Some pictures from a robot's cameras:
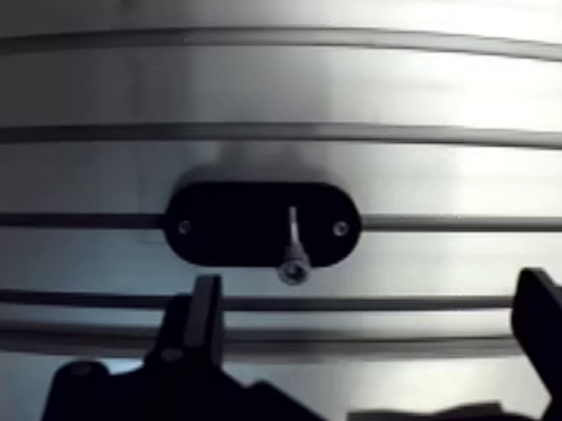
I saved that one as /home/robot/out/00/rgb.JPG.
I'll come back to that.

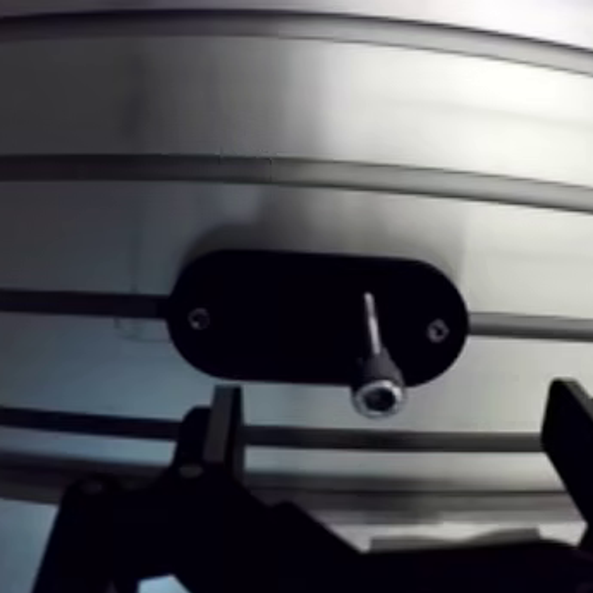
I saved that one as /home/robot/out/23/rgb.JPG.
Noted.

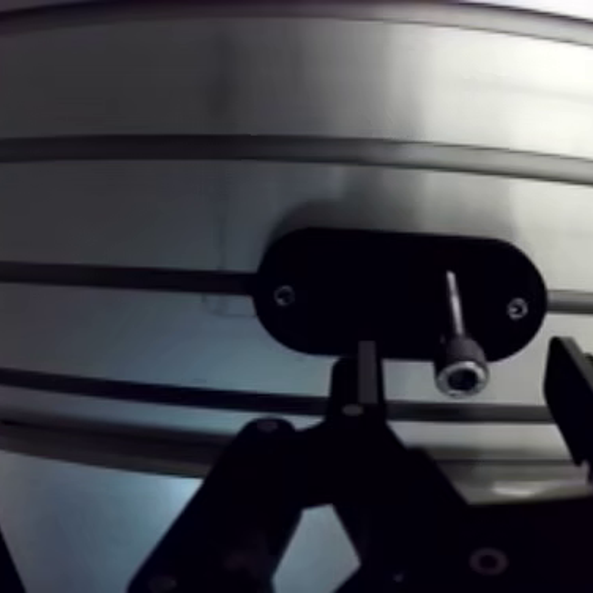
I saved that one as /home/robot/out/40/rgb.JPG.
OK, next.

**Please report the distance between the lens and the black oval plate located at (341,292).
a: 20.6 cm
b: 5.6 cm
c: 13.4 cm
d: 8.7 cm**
a

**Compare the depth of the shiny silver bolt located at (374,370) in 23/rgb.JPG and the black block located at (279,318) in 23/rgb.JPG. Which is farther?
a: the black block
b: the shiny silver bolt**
a

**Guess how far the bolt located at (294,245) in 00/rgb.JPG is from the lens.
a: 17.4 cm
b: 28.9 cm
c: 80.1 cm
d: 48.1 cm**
b

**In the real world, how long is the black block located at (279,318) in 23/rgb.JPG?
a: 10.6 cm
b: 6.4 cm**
a

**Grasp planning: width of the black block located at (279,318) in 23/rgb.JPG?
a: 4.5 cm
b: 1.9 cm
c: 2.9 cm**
a

